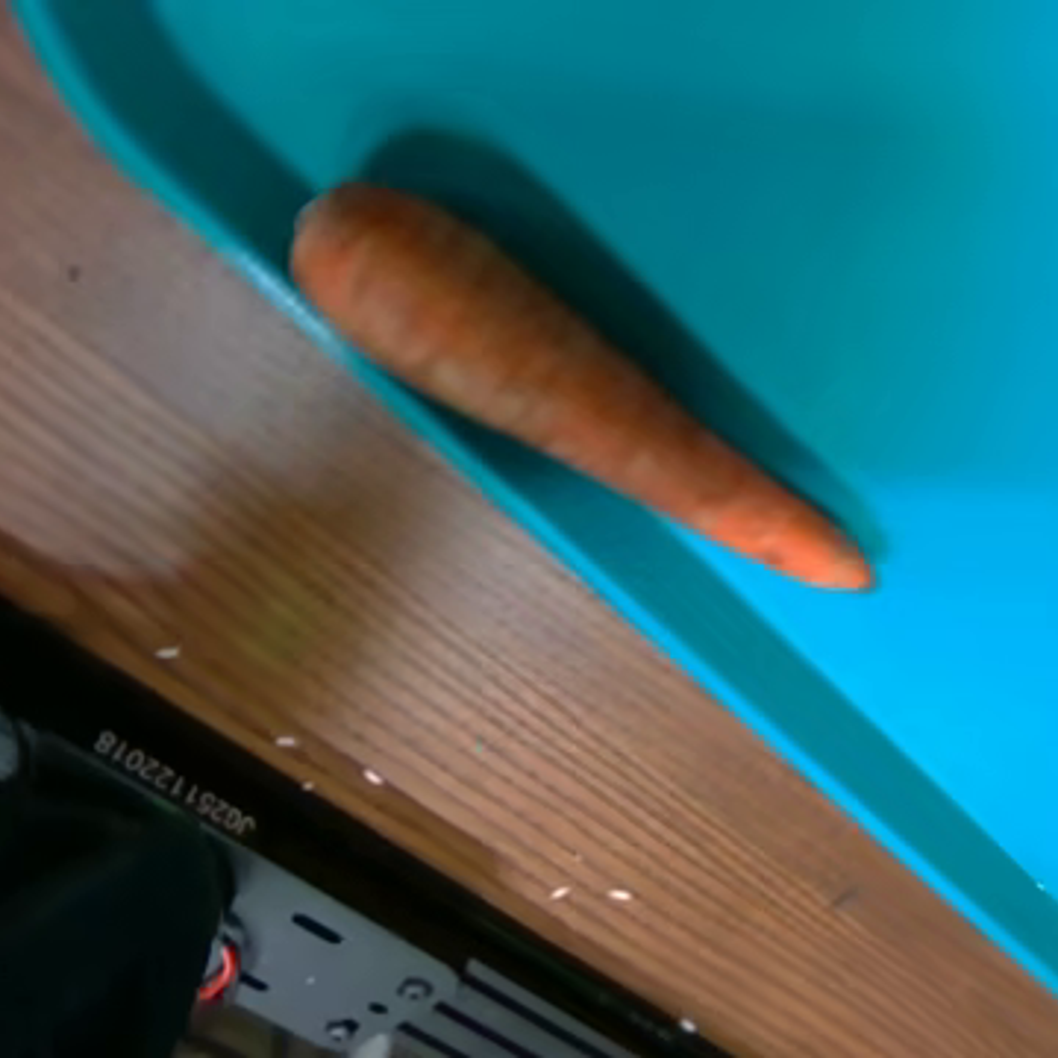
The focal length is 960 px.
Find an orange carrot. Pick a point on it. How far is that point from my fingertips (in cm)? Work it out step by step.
Where the fingertips would meet: pixel (663, 869), depth ≈ 9.5 cm
Orange carrot: pixel (407, 277), depth ≈ 15.7 cm
Forward = object depth - fingertip depth = 15.7 - 9.5 = 6.2 cm
Right of the fingertips ≈ -4.3 cm
Down from the fingertips ≈ -7.5 cm
Distance = √(forward² + right² + down²) = √(6.2² + (-4.3)² + (-7.5)²) = 10.6 cm
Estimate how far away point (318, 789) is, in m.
0.28
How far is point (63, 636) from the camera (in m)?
0.25
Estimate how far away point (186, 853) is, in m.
0.09
